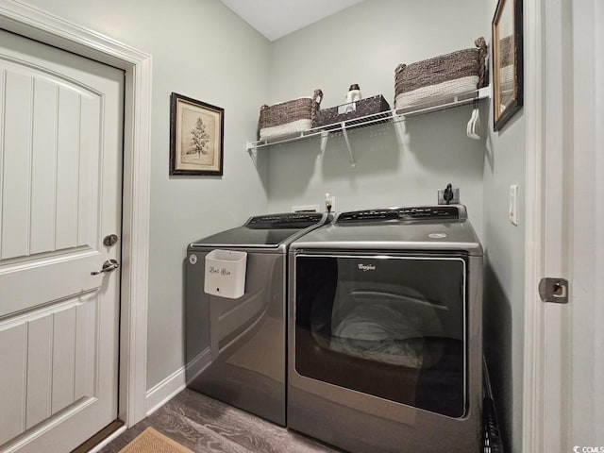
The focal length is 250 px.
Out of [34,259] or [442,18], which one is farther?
[442,18]

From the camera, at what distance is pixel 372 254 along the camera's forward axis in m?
1.08

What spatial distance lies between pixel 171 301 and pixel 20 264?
2.26 ft

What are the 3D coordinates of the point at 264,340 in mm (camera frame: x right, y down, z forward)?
(-195, 593, 1305)

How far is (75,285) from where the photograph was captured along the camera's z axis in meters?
1.20

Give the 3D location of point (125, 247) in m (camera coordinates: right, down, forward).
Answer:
(-0.95, 0.11, 1.35)

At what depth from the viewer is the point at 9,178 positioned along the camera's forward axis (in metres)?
1.02

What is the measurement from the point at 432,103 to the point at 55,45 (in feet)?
6.29

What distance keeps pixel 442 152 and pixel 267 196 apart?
1.45 metres

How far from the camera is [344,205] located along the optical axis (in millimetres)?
2020

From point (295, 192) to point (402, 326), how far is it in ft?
4.89

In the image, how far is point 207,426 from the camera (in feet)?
4.30

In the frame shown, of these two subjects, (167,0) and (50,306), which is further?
(167,0)

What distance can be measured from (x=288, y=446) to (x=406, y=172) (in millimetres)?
1762

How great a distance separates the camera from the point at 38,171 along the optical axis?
1093 mm

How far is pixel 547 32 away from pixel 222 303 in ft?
5.32

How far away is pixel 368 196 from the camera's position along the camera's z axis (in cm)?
193

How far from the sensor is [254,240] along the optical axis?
1.47 meters

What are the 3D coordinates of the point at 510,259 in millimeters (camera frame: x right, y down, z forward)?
(779, 122, 936)

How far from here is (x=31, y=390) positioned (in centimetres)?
108
